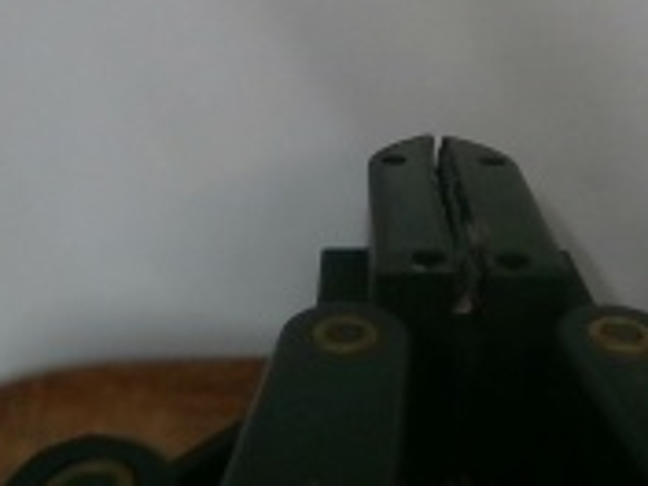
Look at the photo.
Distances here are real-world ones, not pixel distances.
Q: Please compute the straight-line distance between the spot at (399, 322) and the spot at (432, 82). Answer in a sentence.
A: The distance from the spot at (399, 322) to the spot at (432, 82) is 5.6 centimeters.
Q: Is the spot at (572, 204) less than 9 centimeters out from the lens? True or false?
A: false
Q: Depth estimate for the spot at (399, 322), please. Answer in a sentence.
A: The spot at (399, 322) appears at a camera distance of 7.3 centimeters.
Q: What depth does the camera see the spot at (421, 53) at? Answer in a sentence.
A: Relative to the camera, the spot at (421, 53) sits at a depth of 11.9 centimeters.
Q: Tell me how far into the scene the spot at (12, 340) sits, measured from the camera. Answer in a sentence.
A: Relative to the camera, the spot at (12, 340) sits at a depth of 11.7 centimeters.
